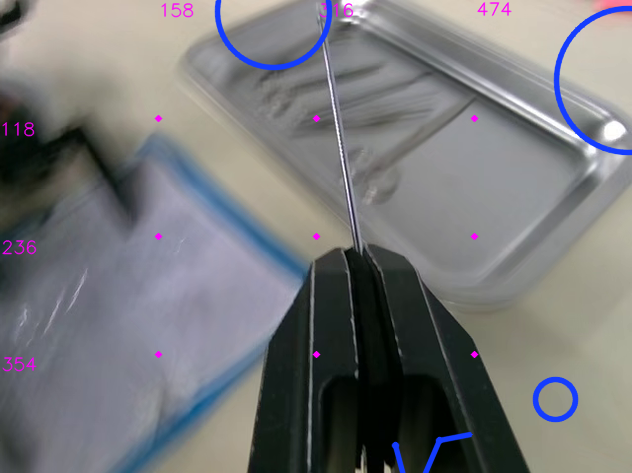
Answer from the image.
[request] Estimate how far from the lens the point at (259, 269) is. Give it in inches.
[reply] 8.9 inches
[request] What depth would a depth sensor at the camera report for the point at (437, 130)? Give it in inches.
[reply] 11.5 inches
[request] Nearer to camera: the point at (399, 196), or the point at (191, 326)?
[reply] the point at (191, 326)
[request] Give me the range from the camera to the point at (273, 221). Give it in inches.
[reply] 9.7 inches
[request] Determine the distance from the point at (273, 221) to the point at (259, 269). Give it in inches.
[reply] 1.4 inches
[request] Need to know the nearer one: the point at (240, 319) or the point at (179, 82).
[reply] the point at (240, 319)
